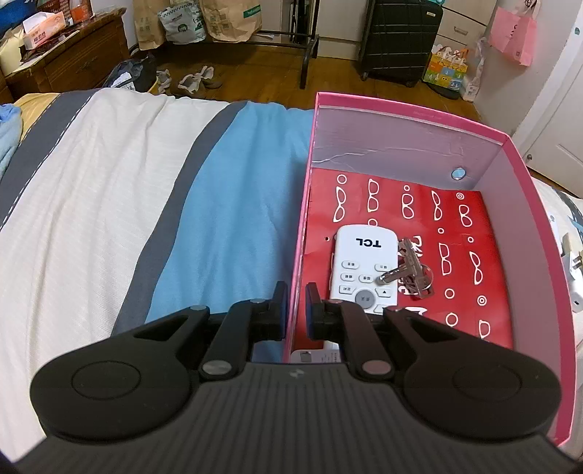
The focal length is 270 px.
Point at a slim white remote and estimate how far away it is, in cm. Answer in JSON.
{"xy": [365, 251], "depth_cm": 22.0}
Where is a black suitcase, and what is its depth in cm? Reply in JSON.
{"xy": [399, 33], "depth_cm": 99.3}
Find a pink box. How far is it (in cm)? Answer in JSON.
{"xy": [387, 139], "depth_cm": 24.1}
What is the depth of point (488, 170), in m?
0.239
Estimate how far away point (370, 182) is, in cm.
26.5
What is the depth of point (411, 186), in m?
0.265
